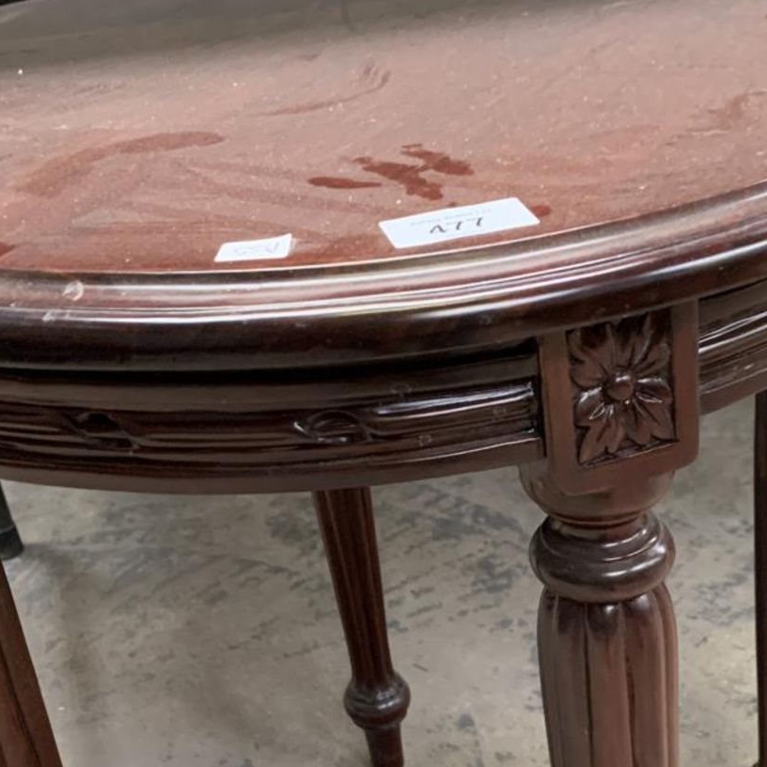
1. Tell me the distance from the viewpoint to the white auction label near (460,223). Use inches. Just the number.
34.5
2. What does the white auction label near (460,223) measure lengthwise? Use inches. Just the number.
2.6
